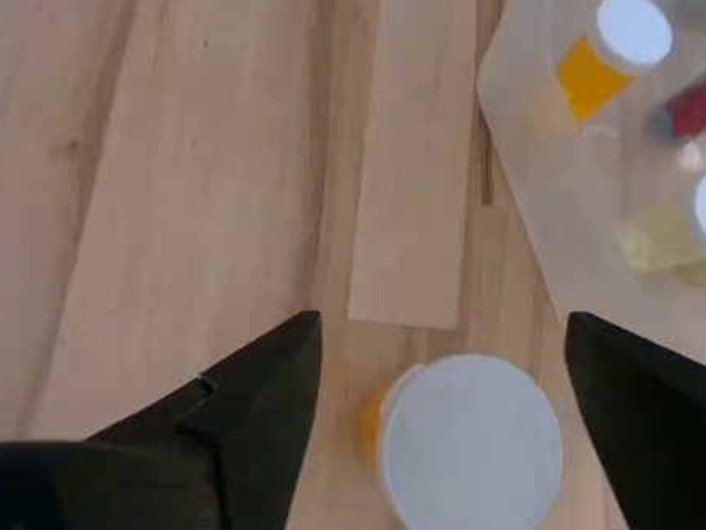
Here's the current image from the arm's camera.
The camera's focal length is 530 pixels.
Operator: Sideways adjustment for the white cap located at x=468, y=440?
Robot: right 0.5 cm
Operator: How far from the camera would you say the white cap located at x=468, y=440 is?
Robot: about 12.3 cm
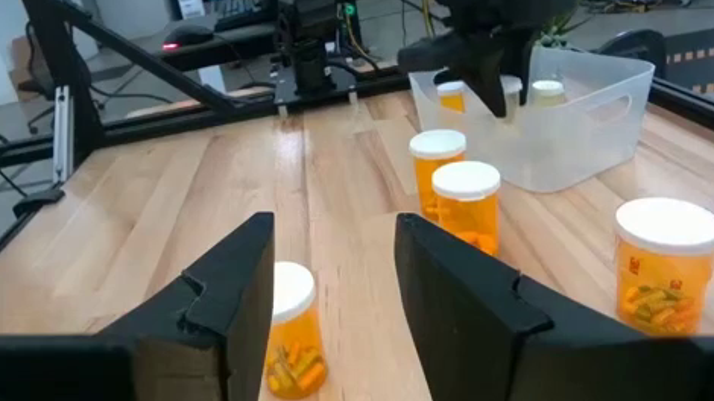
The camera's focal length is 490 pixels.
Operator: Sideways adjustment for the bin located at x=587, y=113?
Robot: right 22.4 cm
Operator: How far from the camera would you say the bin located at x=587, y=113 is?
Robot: about 39.4 cm
